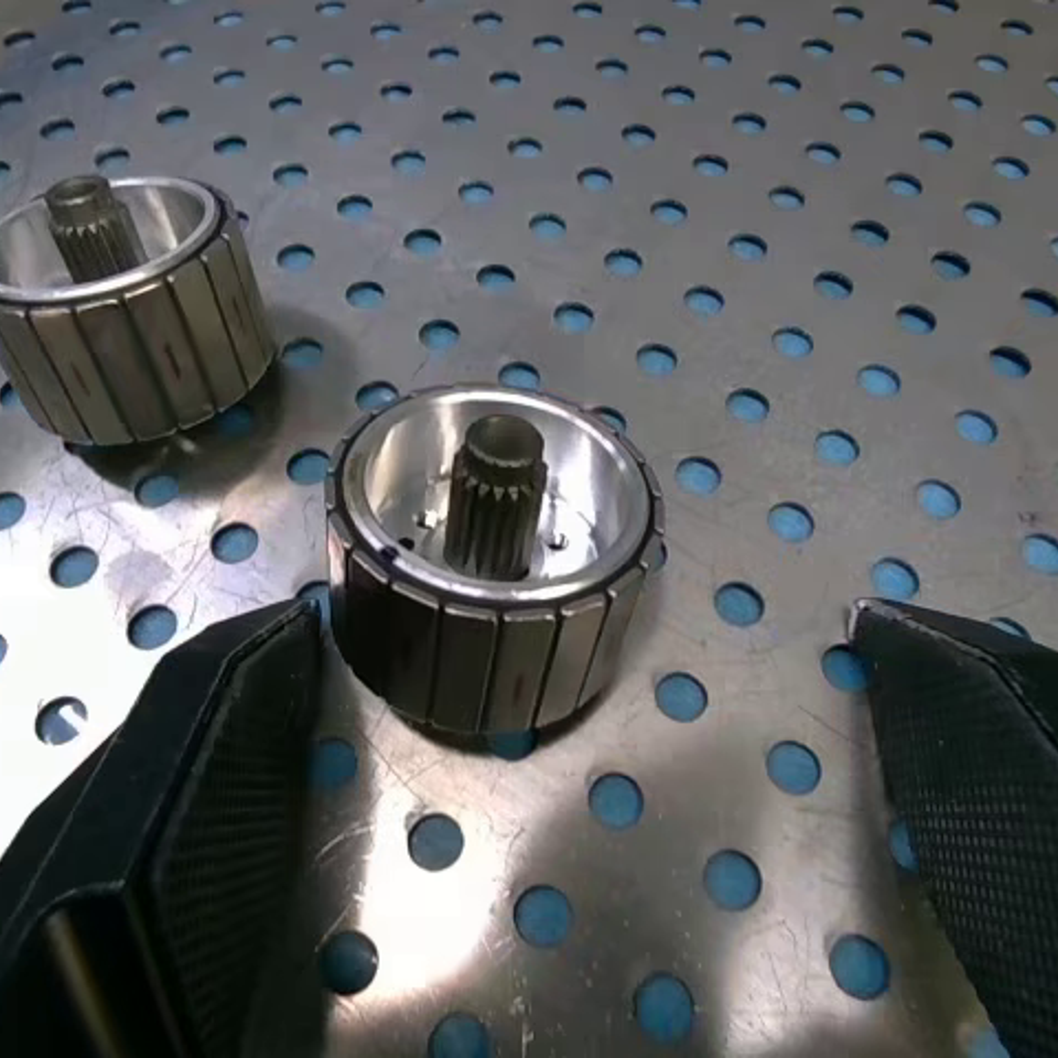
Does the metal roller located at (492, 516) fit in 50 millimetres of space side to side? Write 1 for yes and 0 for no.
1
